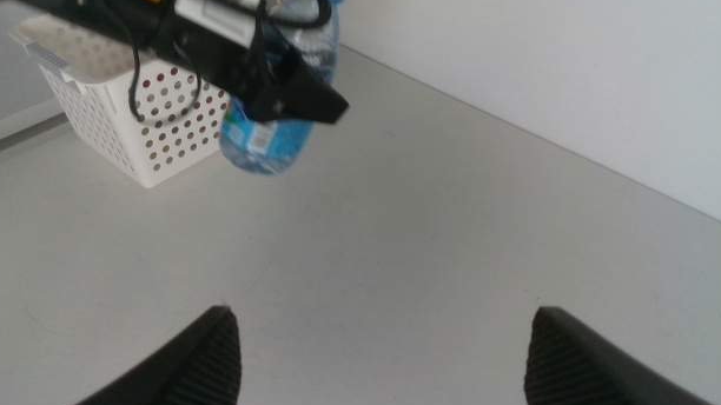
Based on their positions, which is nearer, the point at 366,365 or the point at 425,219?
the point at 366,365

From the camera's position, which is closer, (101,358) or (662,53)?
(101,358)

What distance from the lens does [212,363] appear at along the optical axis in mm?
99

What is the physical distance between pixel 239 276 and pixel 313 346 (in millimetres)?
106

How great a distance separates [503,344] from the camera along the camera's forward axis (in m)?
0.439

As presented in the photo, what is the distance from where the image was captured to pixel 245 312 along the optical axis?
0.469 metres

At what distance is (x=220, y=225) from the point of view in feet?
1.799

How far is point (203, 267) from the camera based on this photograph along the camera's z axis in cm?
50.8

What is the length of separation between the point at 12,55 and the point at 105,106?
31.0 centimetres

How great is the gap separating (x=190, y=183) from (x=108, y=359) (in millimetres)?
221

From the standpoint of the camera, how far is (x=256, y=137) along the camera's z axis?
378 millimetres

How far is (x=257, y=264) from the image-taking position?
50.8 centimetres

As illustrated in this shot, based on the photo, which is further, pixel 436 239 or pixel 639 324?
pixel 436 239

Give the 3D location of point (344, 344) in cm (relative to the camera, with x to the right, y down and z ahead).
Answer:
(-1.3, 11.8, 44.3)

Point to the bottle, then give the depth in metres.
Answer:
(264, 147), 0.384 metres

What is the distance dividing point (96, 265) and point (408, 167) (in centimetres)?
33.7

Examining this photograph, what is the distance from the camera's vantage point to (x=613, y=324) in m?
0.449

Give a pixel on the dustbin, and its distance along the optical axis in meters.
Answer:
(136, 123), 0.519 meters

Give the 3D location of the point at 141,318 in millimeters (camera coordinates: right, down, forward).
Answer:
(-190, 101, 466)
